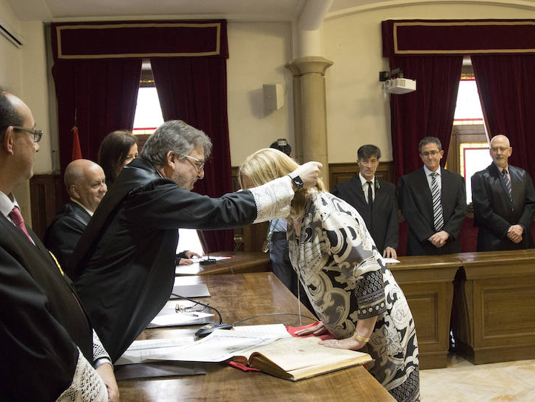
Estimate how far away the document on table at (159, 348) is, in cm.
182.0
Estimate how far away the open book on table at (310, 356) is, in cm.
157.1
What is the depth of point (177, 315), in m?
2.211
